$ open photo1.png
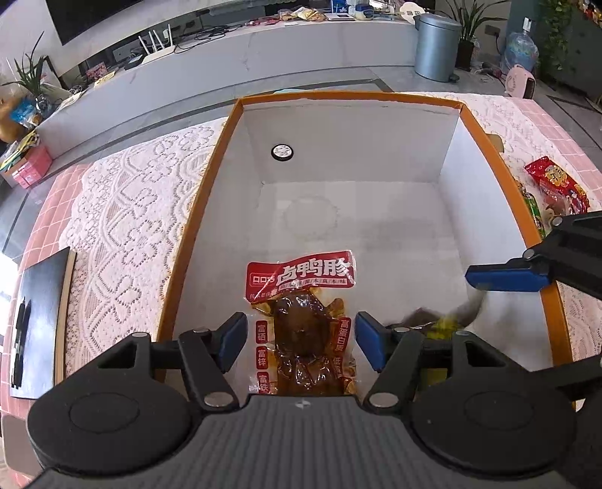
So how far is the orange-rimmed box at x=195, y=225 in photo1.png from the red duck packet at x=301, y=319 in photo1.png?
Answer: 8.0 cm.
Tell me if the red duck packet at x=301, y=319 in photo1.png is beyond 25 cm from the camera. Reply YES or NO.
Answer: NO.
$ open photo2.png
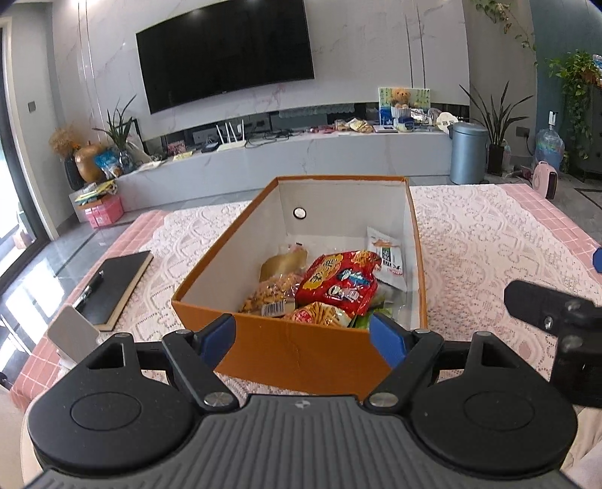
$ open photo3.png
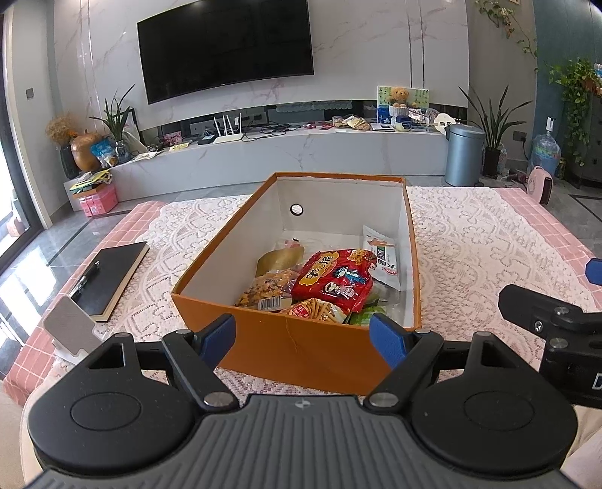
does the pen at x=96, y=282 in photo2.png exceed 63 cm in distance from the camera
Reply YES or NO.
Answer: NO.
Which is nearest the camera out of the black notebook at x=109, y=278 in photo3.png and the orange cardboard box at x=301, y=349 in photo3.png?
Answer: The orange cardboard box.
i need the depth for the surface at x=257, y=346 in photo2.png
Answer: 22.1 cm.
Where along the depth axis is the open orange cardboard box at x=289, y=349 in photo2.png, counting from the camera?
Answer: 21.1 cm.
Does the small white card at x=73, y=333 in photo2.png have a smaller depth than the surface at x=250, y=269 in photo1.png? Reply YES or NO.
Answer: NO.
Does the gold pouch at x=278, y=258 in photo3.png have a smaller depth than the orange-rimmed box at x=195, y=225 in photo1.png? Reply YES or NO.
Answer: NO.
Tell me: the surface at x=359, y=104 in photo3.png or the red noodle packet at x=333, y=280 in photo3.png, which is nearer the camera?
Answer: The red noodle packet at x=333, y=280 in photo3.png.
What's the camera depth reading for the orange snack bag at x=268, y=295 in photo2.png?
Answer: 31.9 cm.
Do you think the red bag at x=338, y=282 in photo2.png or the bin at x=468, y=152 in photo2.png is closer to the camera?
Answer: The red bag.
